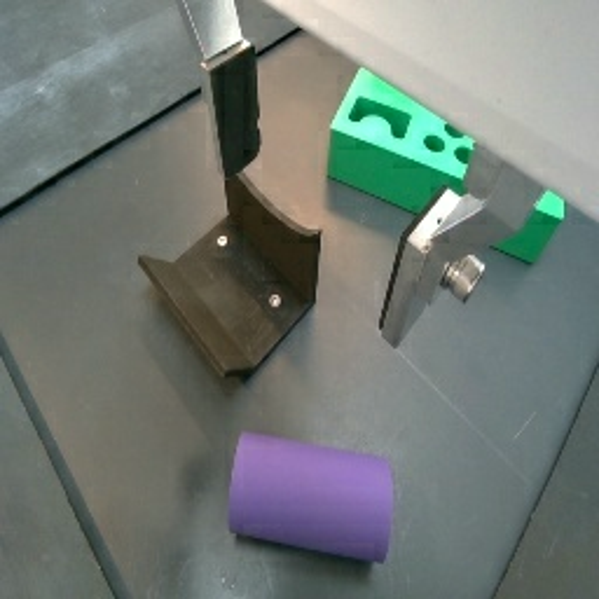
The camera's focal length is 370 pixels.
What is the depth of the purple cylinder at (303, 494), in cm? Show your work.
Actual size ≈ 9.8 cm
Opposite edges: (232, 481), (391, 512)
Apparent size = √((391 - 232)² + (512 - 481)²) = 162 px
Distance from the camera = focal length × actual size / apparent size = 370 × 9.8 / 162 = 22.4 cm
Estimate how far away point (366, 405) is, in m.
0.301
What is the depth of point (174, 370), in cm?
31.2
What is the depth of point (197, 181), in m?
0.415
